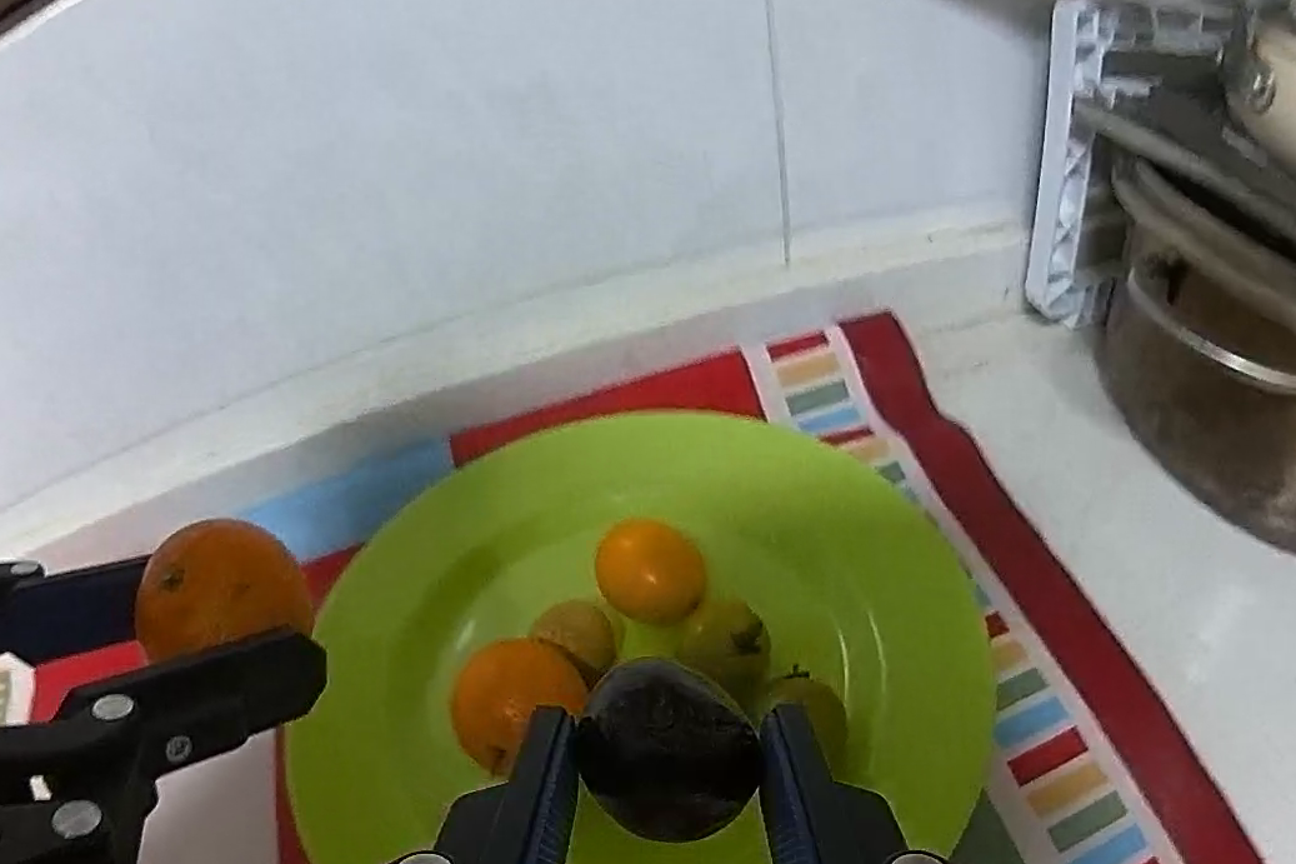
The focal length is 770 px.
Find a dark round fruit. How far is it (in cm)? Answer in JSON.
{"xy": [666, 752], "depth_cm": 11.1}
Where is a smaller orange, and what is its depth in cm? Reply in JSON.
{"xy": [506, 678], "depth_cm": 20.1}
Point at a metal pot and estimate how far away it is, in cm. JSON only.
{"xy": [1277, 339], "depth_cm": 18.6}
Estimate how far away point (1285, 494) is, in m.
0.217
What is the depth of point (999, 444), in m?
0.294
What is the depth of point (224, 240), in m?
0.238
